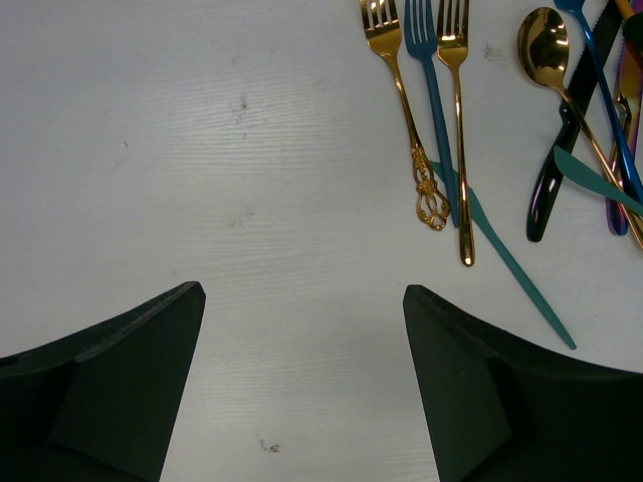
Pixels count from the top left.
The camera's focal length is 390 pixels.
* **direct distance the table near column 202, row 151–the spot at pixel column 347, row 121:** 113mm
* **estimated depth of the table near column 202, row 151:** 299mm
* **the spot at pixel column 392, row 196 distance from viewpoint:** 303mm
